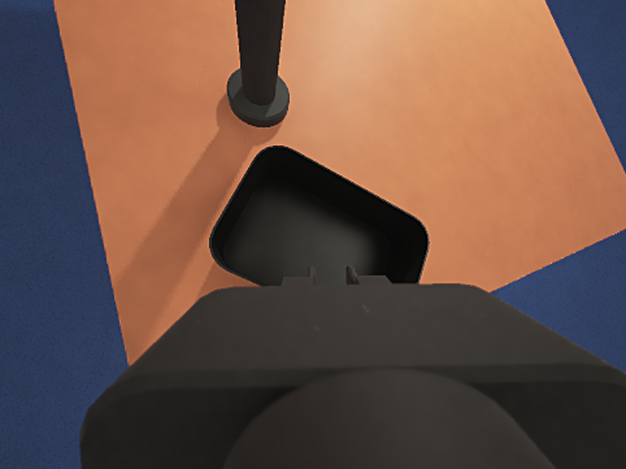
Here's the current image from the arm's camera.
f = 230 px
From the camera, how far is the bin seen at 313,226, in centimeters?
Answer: That's 32.9 centimeters.
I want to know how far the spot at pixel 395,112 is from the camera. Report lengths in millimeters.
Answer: I'd estimate 411 millimeters.
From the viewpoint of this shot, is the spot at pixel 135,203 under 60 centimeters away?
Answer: yes
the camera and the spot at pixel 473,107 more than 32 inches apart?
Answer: no
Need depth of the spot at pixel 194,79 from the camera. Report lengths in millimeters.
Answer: I'd say 329 millimeters.
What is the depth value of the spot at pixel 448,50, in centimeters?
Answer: About 47.9 centimeters.
